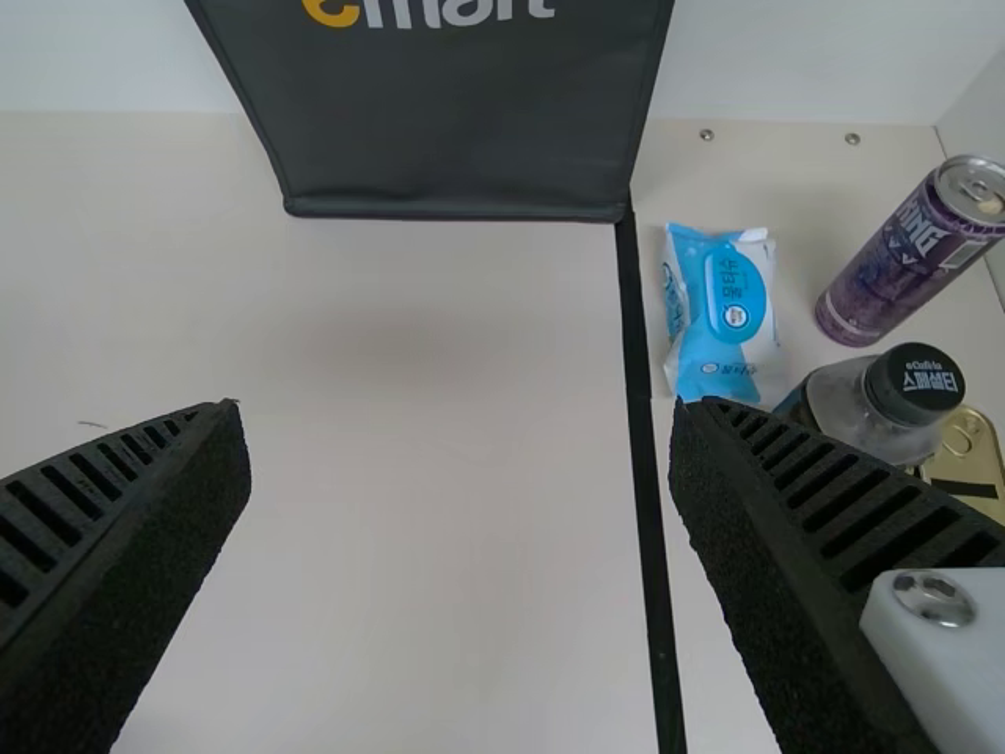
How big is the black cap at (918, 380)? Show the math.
Physical size ≈ 4.1 cm
Endpoints: (878, 409), (950, 359)
Size in pixels = √((950 - 878)² + (409 - 359)²) = 88 px
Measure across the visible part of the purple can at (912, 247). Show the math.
Physical size ≈ 5.6 cm
Endpoints: (889, 220), (945, 286)
Size in pixels = √((945 - 889)² + (286 - 220)²) = 87 px
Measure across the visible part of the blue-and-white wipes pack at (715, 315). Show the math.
Physical size ≈ 8.0 cm
Endpoints: (666, 315), (774, 315)
Size in pixels = 774 - 666 = 108 px
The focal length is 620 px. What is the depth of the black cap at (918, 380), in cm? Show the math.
Distance = focal length · physical size / size in pixels = 620 · 4.1 / 88 = 28.9 cm
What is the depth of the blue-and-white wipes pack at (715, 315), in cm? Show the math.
Distance = focal length · physical size / size in pixels = 620 · 8.0 / 108 = 45.9 cm
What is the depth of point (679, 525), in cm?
43.2
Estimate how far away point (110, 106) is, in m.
0.590
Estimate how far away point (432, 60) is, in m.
0.401
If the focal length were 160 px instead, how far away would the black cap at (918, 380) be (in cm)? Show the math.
Distance = focal length · physical size / size in pixels = 160 · 4.1 / 88 = 7.5 cm
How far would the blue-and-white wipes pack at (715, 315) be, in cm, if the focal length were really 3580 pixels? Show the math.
Distance = focal length · physical size / size in pixels = 3580 · 8.0 / 108 = 265.2 cm
